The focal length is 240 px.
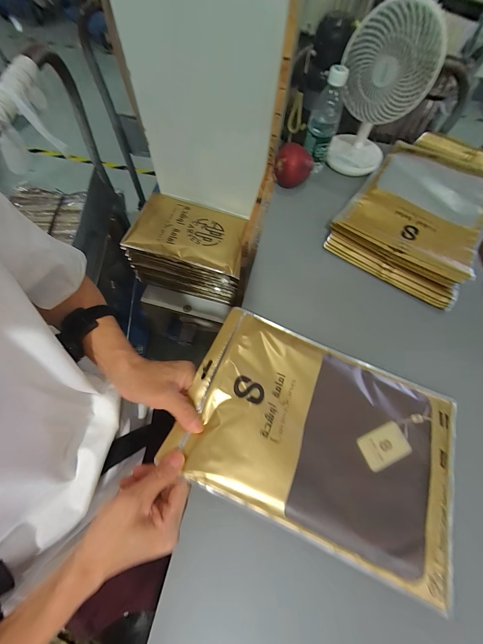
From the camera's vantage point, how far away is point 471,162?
1.909 ft

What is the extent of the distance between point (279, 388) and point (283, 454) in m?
0.081

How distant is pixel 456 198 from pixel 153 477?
2.477ft

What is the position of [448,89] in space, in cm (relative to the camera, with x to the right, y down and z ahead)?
(53.9, -60.5, 63.6)

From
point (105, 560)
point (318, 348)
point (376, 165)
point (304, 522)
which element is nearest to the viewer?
point (105, 560)

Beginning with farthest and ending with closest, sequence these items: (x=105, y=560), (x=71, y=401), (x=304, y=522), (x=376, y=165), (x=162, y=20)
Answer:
1. (x=376, y=165)
2. (x=162, y=20)
3. (x=71, y=401)
4. (x=304, y=522)
5. (x=105, y=560)

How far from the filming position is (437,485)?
303mm

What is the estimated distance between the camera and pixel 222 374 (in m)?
0.326

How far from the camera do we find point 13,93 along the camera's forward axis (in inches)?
15.06

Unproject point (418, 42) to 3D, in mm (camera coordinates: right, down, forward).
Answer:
(294, -465, 406)

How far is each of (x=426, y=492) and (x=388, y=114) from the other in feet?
2.094

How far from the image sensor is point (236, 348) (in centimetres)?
34.8

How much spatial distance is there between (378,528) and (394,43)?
0.729 m

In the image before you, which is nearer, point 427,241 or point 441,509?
point 441,509

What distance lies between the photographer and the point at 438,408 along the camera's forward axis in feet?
1.158

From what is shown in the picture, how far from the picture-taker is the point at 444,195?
1.749ft

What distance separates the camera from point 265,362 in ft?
1.141

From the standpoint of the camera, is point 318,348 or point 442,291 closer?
point 318,348

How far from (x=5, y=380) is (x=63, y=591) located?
194 millimetres

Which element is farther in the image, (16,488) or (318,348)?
(318,348)

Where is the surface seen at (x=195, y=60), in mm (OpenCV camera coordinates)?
(-86, -485, 453)

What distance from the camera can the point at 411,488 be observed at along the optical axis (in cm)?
30.4

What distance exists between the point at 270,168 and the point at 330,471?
630mm
